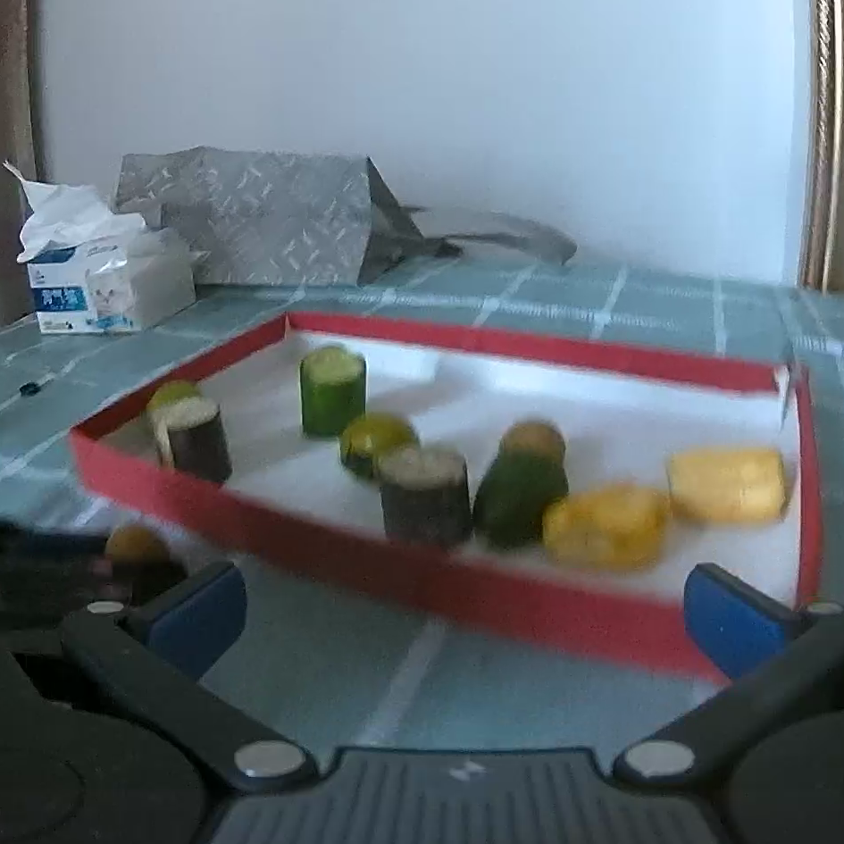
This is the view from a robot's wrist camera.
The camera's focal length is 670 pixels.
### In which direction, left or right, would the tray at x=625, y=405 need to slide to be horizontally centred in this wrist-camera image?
left

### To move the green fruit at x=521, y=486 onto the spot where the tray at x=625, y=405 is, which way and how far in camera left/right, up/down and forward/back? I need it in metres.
right 0.07 m, up 0.03 m, forward 0.11 m

